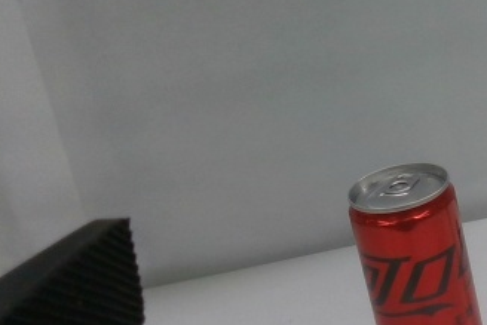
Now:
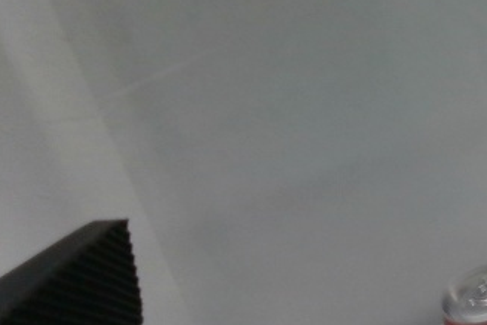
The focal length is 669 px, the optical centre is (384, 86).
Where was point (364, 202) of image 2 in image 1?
[287, 111]
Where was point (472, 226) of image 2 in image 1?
[396, 151]
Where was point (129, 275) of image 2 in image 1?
on the gripper
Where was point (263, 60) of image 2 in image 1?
out of view
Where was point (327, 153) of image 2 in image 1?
[255, 53]
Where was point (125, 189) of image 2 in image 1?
[28, 60]
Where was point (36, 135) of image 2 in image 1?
out of view
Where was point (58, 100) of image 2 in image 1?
out of view
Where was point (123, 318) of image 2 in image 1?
on the gripper
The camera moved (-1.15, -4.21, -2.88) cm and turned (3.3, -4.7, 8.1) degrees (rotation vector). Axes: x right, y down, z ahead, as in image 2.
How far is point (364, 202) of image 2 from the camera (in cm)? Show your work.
Same point in image 1: (287, 111)
Lens distortion: small
With the camera's turn undone = (287, 111) rotated by (-3.3, 4.7, -8.1) degrees = (349, 159)
Parallax in y = 159 - 202 = -43 px
Pixels from centre = 159 - 86 = 73 px
Depth = (focal length * move down - pixels from centre * move ahead) / parallax = (669 * (-4.21) - 73 * (-2.88)) / (-43) = (-2816.49 - (-210.24)) / (-43) = -2606.25 / (-43) = 60.6 cm
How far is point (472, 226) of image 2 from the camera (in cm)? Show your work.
Same point in image 1: (396, 151)
Lens distortion: small
With the camera's turn undone = (396, 151) rotated by (-3.3, 4.7, -8.1) degrees = (463, 184)
Parallax in y = 184 - 226 = -42 px
Pixels from centre = 184 - 86 = 98 px
Depth = (focal length * move down - pixels from centre * move ahead) / parallax = (669 * (-4.21) - 98 * (-2.88)) / (-42) = (-2816.49 - (-282.24)) / (-42) = -2534.25 / (-42) = 60.3 cm
